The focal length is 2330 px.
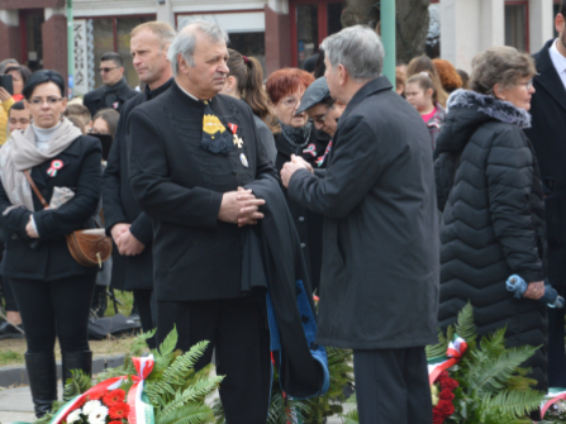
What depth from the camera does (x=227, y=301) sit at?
33.5 ft

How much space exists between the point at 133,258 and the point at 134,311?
9.41 meters

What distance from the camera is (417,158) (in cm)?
940

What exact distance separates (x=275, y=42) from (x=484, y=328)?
4543cm

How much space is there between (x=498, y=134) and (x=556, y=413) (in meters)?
1.56

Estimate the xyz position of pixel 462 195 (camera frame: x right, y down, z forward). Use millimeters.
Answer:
(832, -76, 10819)

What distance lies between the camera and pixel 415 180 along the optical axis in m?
9.39

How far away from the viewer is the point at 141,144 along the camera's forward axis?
10.1 metres

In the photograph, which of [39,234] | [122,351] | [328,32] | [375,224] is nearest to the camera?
[375,224]

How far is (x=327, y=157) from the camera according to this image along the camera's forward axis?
10.3m

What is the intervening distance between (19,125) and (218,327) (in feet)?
35.6

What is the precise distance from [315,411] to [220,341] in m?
2.18

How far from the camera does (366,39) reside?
9564 mm

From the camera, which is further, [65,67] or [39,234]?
[65,67]

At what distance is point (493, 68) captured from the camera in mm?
10906

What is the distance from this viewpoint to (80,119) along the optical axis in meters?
22.9

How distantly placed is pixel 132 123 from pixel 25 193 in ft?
9.31

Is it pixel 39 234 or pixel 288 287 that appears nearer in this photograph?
pixel 288 287

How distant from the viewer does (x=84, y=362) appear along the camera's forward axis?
12789mm

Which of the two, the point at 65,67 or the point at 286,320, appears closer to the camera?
the point at 286,320

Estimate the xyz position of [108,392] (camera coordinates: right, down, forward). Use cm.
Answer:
(-71, 73, 945)

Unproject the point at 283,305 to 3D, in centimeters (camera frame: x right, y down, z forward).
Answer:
(0, 40, 992)

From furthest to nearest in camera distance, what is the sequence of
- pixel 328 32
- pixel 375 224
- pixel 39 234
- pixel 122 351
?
pixel 328 32 > pixel 122 351 > pixel 39 234 > pixel 375 224
